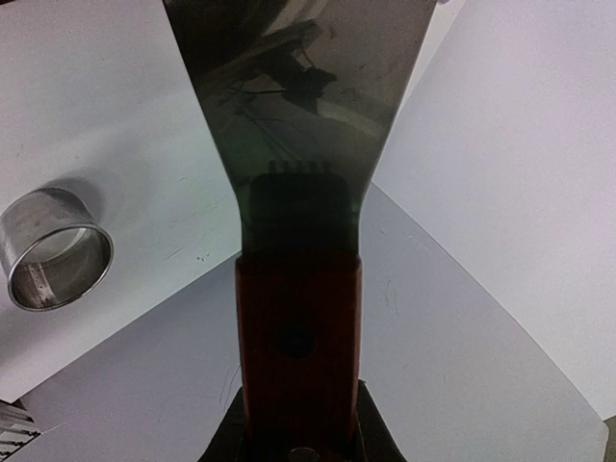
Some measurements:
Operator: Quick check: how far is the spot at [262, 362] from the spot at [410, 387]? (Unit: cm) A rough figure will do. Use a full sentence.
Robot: A string stretched from the spot at [262, 362] to the spot at [410, 387] would measure 48cm.
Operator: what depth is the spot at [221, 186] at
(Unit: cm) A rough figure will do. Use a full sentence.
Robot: The spot at [221, 186] lies at roughly 30cm from the camera.
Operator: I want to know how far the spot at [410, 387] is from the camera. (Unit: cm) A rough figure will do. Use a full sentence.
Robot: The distance between the lens and the spot at [410, 387] is 45cm.
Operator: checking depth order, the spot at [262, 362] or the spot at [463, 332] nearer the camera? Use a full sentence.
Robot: Of the spot at [262, 362] and the spot at [463, 332], the camera is closer to the spot at [262, 362].
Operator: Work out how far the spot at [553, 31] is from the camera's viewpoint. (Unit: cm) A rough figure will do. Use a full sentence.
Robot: The depth at the spot at [553, 31] is 33cm.
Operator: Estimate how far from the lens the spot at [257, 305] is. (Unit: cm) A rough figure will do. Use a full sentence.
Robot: From the viewpoint of this photo, the spot at [257, 305] is 6cm away.
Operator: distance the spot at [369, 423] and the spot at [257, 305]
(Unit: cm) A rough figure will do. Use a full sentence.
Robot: The distance from the spot at [369, 423] to the spot at [257, 305] is 4cm.
